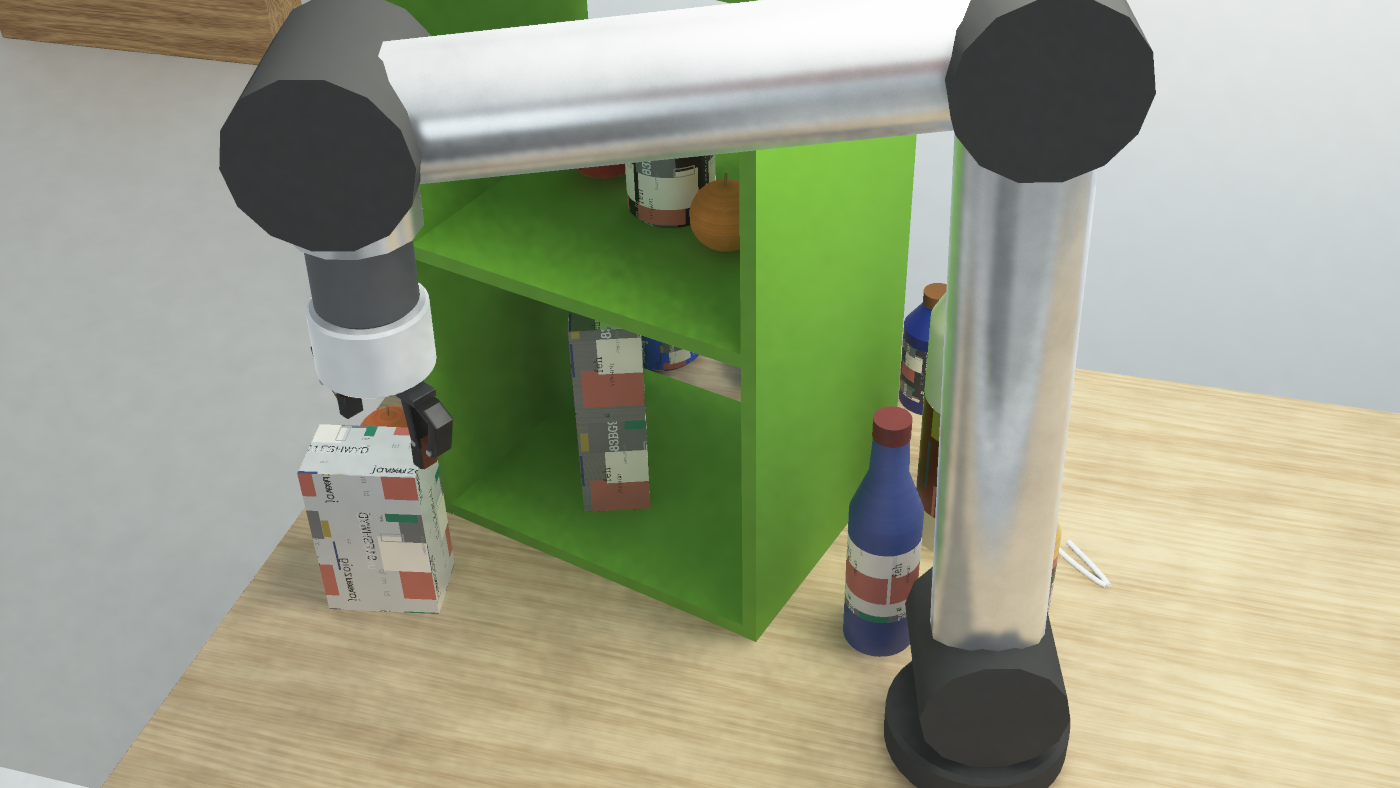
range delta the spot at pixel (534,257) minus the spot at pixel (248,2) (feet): -9.1
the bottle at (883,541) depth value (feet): 3.9
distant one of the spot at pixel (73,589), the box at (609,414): spot at pixel (73,589)
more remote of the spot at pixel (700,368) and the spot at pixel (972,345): spot at pixel (700,368)
